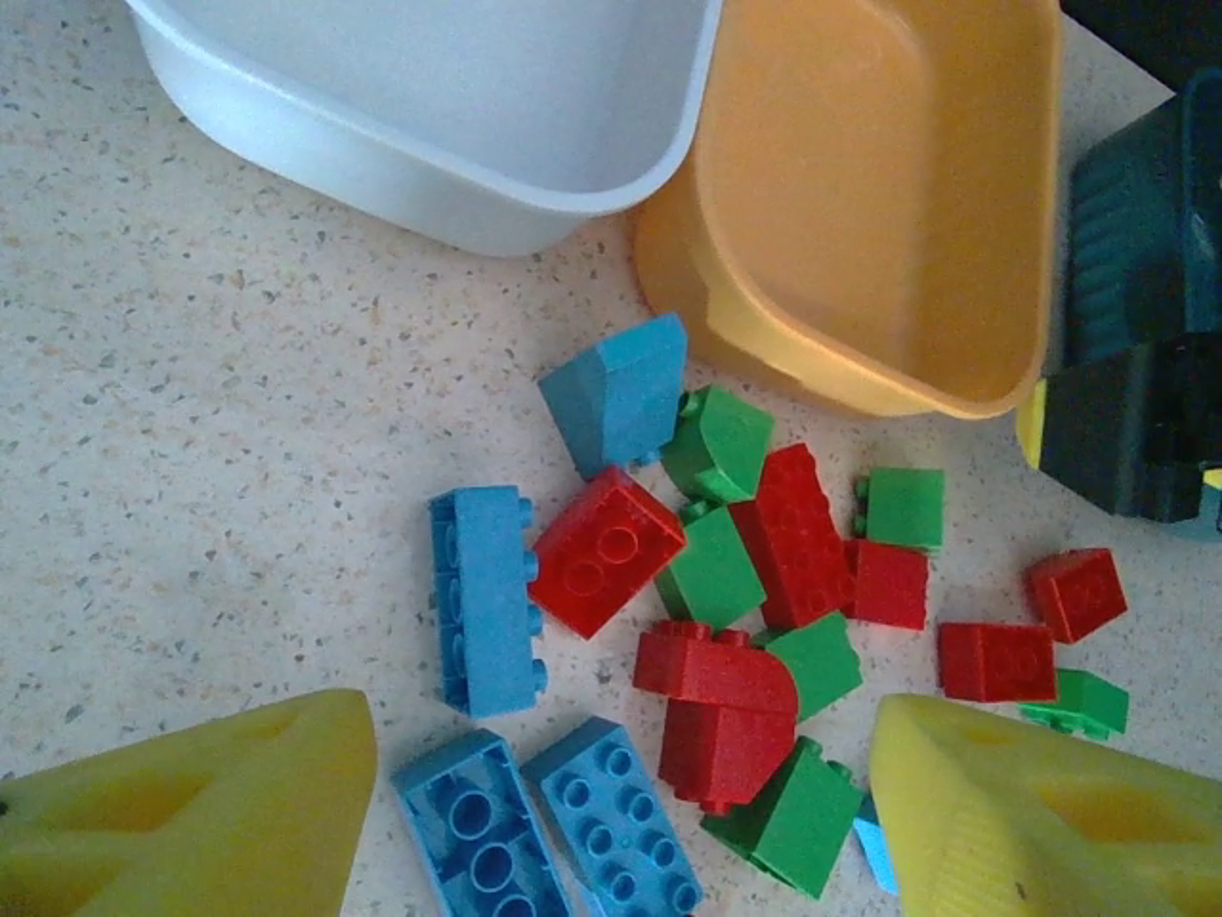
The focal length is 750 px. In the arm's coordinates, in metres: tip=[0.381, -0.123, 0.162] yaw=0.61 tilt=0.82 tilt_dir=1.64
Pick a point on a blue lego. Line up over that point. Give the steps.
Blue lego: pixel (493, 677)
Where the gripper would land: (386, 661)
Error right in the picture: about 0.024 m
Error up in the picture: about -0.003 m
Picture right, in the arm's axes = (cos(yaw), sin(yaw)) = (cos(0.61), sin(0.61)) = (0.820, 0.573)
Picture up, in the arm's axes = (-sin(yaw), cos(yaw)) = (-0.573, 0.820)
Move = error right * picture right + error up * picture up = 0.024 * (0.820, 0.573) + (-0.003) * (-0.573, 0.820) = (0.021, 0.011) m
New position = tip + move = (0.381, -0.123) + (0.021, 0.011) = (0.402, -0.112) m
Distance to move = sqrt(0.021^2 + 0.011^2) = 0.024 m
Lined up to begin with (within 0.02 m)? 0.024 >= 0.02, so no
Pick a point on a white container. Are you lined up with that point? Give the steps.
White container: pixel (485, 125)
Where the gripper would land: (386, 661)
Error right in the picture: about 0.021 m
Error up in the picture: about 0.182 m
Picture right, in the arm's axes = (cos(yaw), sin(yaw)) = (cos(0.61), sin(0.61)) = (0.820, 0.573)
Picture up, in the arm's axes = (-sin(yaw), cos(yaw)) = (-0.573, 0.820)
Move = error right * picture right + error up * picture up = 0.021 * (0.820, 0.573) + 0.182 * (-0.573, 0.820) = (-0.087, 0.161) m
New position = tip + move = (0.381, -0.123) + (-0.087, 0.161) = (0.294, 0.038) m
Distance to move = sqrt((-0.087)^2 + 0.161^2) = 0.183 m
Lined up (within 0.02 m)? 0.183 >= 0.02, so no
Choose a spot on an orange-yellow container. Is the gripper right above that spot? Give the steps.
Orange-yellow container: pixel (846, 243)
Where the gripper would land: (386, 661)
Error right in the picture: about 0.189 m
Error up in the picture: about 0.176 m
Picture right, in the arm's axes = (cos(yaw), sin(yaw)) = (cos(0.61), sin(0.61)) = (0.820, 0.573)
Picture up, in the arm's axes = (-sin(yaw), cos(yaw)) = (-0.573, 0.820)
Move = error right * picture right + error up * picture up = 0.189 * (0.820, 0.573) + 0.176 * (-0.573, 0.820) = (0.054, 0.253) m
New position = tip + move = (0.381, -0.123) + (0.054, 0.253) = (0.435, 0.130) m
Distance to move = sqrt(0.054^2 + 0.253^2) = 0.259 m
Lined up (within 0.02 m)? 0.259 >= 0.02, so no
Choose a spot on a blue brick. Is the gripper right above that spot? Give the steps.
Blue brick: pixel (592, 782)
Where the gripper would land: (386, 661)
Error right in the picture: about 0.060 m
Error up in the picture: about -0.036 m
Picture right, in the arm's axes = (cos(yaw), sin(yaw)) = (cos(0.61), sin(0.61)) = (0.820, 0.573)
Picture up, in the arm's axes = (-sin(yaw), cos(yaw)) = (-0.573, 0.820)
Move = error right * picture right + error up * picture up = 0.060 * (0.820, 0.573) + (-0.036) * (-0.573, 0.820) = (0.070, 0.005) m
New position = tip + move = (0.381, -0.123) + (0.070, 0.005) = (0.451, -0.118) m
Distance to move = sqrt(0.070^2 + 0.005^2) = 0.070 m
Lined up (within 0.02 m)? 0.070 >= 0.02, so no
